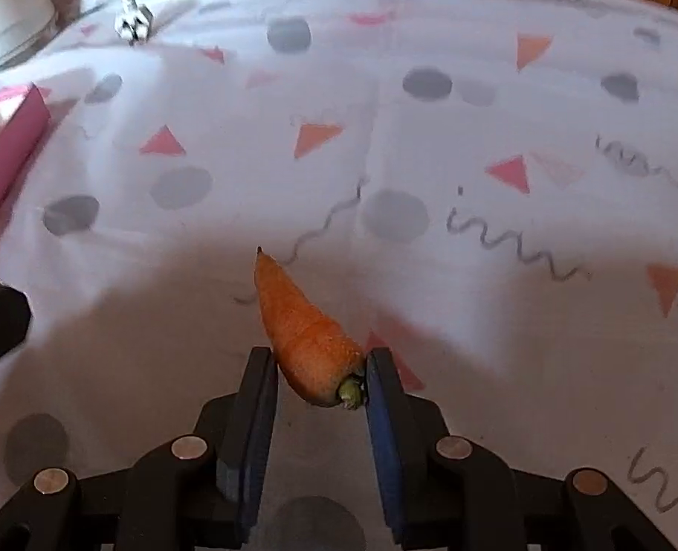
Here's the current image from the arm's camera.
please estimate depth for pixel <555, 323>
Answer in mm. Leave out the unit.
162
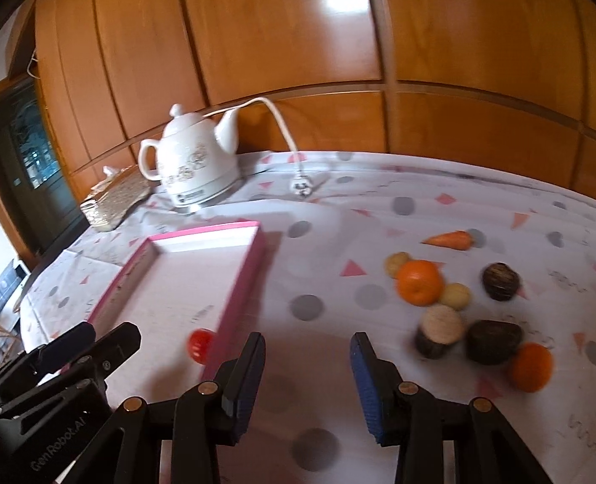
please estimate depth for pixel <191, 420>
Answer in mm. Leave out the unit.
55
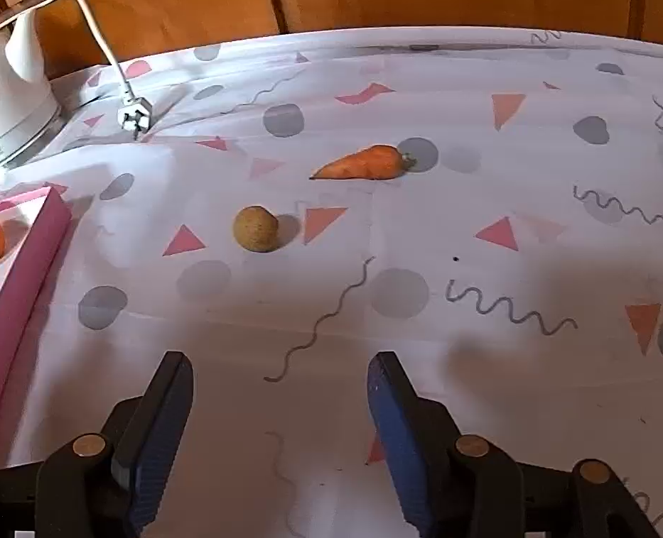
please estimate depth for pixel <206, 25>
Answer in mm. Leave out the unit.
409
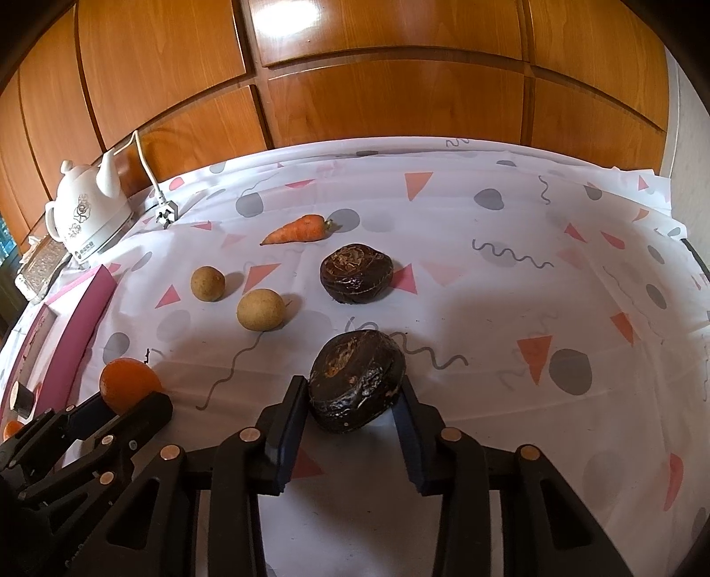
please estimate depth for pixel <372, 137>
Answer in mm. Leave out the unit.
327
